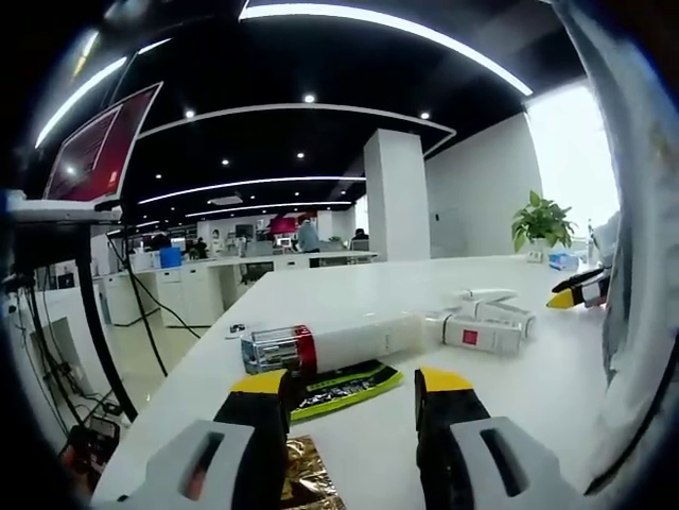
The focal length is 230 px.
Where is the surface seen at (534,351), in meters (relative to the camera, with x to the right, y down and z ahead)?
(0.201, 0.089, 0.171)

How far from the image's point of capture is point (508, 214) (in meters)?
2.224

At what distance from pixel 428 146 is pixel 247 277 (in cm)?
373.4

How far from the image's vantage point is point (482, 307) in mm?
250

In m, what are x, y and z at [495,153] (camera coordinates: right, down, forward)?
(1.950, -1.541, 2.236)

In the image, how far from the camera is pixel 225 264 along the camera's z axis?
2.255m

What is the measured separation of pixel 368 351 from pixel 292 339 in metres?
0.072

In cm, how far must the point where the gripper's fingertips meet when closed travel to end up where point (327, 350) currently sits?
6.7

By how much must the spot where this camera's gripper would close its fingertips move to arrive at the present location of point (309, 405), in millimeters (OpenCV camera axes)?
(-27, 50, 17)

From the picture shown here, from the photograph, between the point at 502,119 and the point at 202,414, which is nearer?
the point at 202,414

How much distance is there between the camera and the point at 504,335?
180 mm

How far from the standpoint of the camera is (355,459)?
93 mm

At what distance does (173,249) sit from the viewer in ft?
7.281

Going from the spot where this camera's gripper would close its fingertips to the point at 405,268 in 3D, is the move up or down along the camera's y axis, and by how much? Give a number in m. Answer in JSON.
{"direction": "up", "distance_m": 0.054}

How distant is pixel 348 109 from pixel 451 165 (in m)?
1.931

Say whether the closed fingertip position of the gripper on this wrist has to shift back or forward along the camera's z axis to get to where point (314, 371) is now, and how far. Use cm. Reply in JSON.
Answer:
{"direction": "forward", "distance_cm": 5.5}

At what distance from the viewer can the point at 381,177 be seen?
2.887 meters

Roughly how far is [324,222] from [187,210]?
3.657m

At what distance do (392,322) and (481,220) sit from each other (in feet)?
10.360

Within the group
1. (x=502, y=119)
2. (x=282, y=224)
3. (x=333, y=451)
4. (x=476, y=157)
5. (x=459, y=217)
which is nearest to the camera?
(x=333, y=451)

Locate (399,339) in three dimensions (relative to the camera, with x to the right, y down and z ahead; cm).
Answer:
(5.0, 7.2, 21.8)

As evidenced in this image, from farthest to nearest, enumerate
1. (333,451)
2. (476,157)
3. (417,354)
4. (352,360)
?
(476,157)
(417,354)
(352,360)
(333,451)

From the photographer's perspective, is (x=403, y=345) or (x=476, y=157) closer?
(x=403, y=345)

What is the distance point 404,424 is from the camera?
0.120 metres

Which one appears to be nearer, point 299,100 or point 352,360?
point 352,360

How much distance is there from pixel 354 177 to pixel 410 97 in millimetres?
2669

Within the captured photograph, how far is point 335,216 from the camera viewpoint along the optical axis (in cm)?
515.3
